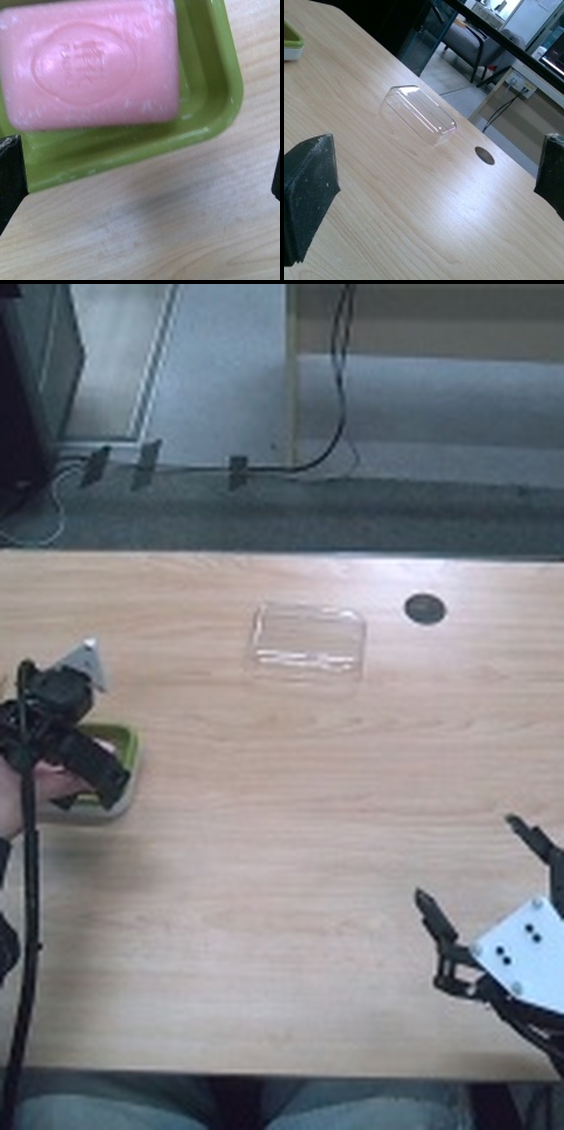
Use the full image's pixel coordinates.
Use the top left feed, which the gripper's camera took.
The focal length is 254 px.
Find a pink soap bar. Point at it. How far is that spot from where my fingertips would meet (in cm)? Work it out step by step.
Where the fingertips would meet: at (145, 154), depth ≈ 11.2 cm
Pink soap bar: at (87, 62), depth ≈ 10.2 cm
Ahead = object depth − fingertip depth = 10.2 − 11.2 = -1.0 cm
Right of the fingertips ≈ -2.4 cm
Down from the fingertips ≈ -3.8 cm
Total distance = √(ahead² + right² + down²) = √((-1.0)² + (-2.4)² + (-3.8)²) = 4.6 cm
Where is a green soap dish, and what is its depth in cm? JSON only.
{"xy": [218, 99], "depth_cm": 11.4}
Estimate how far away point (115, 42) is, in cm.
10.1
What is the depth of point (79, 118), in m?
0.11
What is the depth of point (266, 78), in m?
0.14
